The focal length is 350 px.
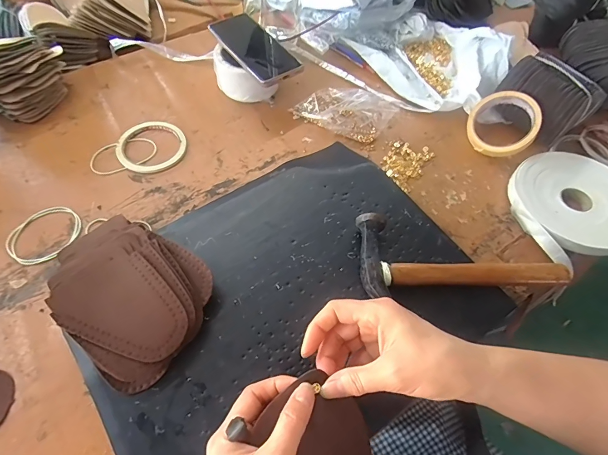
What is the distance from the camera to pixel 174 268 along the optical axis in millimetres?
364

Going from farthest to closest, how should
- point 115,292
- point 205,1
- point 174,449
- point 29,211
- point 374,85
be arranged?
1. point 205,1
2. point 374,85
3. point 29,211
4. point 115,292
5. point 174,449

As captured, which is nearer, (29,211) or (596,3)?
(29,211)

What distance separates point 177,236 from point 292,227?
0.14m

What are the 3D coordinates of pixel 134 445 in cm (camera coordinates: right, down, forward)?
(-15.0, 19.3, 31.2)

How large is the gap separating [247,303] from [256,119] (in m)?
0.30

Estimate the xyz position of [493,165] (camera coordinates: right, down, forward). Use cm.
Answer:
(28.3, -9.3, 52.6)

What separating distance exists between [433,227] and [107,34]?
63.4 cm

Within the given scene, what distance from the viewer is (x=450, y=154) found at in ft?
1.75

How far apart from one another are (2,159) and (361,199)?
490mm

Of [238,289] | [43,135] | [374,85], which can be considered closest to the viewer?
[238,289]

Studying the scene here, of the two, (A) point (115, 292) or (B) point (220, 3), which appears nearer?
(A) point (115, 292)

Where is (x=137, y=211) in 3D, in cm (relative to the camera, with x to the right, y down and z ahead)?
(-21.5, -2.1, 45.4)

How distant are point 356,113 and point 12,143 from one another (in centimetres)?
50.2

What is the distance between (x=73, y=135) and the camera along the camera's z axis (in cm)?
51.2

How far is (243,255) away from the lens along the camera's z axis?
409 millimetres

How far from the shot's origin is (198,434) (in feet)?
1.05

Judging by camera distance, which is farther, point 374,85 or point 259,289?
point 374,85

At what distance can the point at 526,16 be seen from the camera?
27.92 inches

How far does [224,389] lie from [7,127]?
49.7 centimetres

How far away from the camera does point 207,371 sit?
1.131 feet

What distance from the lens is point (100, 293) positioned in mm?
342

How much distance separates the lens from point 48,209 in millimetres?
446
